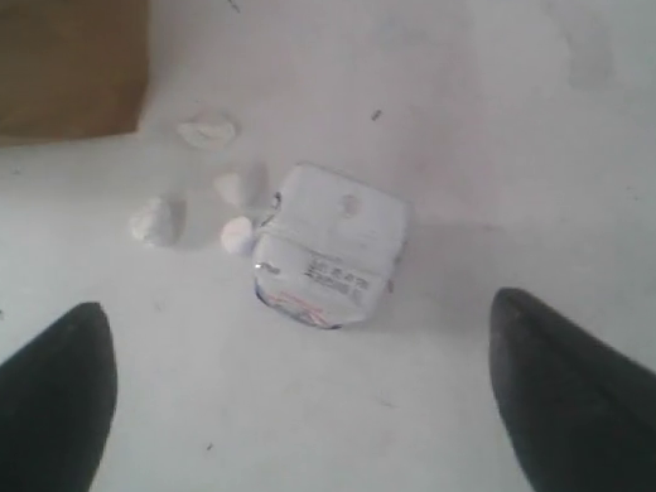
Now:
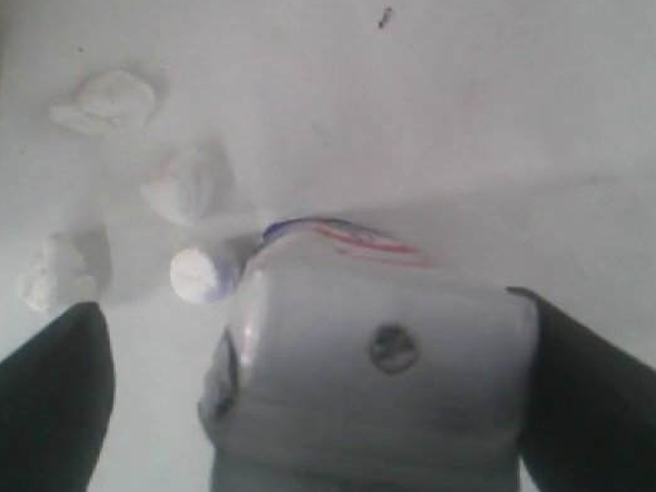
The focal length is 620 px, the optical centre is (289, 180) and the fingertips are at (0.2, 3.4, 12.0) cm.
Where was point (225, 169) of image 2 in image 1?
[265, 180]
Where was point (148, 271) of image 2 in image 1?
[207, 232]
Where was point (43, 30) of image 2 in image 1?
[180, 85]
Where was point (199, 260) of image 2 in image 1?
[243, 221]
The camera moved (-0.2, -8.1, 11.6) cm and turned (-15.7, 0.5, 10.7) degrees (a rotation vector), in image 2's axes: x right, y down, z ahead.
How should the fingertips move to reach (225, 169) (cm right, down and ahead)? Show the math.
Same point in image 1: (265, 180)
Lens distortion: small
Corrected for the turn = (265, 180) rotated by (15.7, -0.5, -10.7) degrees = (243, 12)
Parallax in y = 12 − 169 = -157 px
Pixels from centre = 12 − 180 = -168 px
Depth = (focal length × move down − pixels from centre × move ahead) ÷ parallax = (620 × (-8.1) − (-168) × 11.6) ÷ (-157) = (-5022 − (-1948.8)) ÷ (-157) = -3073.2 ÷ (-157) = 19.6 cm
Right of the camera = (x − centre x) × depth ÷ focal length = (225 − 289) × 19.6 ÷ 620 = -2.0 cm
Down from the camera = (y − centre y) × depth ÷ focal length = (169 − 180) × 19.6 ÷ 620 = -0.3 cm
From the fingertips = (right, down, depth) − fingertips = (-2.0, -0.3, 19.6) − (0.2, 3.4, 12.0) = (-2.2, -3.7, 7.6) cm
Would closing now pinch that exact spot? no
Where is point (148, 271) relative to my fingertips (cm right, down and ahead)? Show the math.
Same point in image 1: (207, 232)
Lens distortion: small
Corrected for the turn = (207, 232) rotated by (15.7, -0.5, -10.7) degrees = (196, 77)
Parallax in y = 77 − 271 = -194 px
Pixels from centre = 77 − 180 = -103 px
Depth = (focal length × move down − pixels from centre × move ahead) ÷ parallax = (620 × (-8.1) − (-103) × 11.6) ÷ (-194) = (-5022 − (-1194.8)) ÷ (-194) = -3827.2 ÷ (-194) = 19.7 cm
Right of the camera = (x − centre x) × depth ÷ focal length = (148 − 289) × 19.7 ÷ 620 = -4.5 cm
Down from the camera = (y − centre y) × depth ÷ focal length = (271 − 180) × 19.7 ÷ 620 = 2.9 cm
From the fingertips = (right, down, depth) − fingertips = (-4.5, 2.9, 19.7) − (0.2, 3.4, 12.0) = (-4.7, -0.5, 7.7) cm
Would closing now pinch that exact spot? no
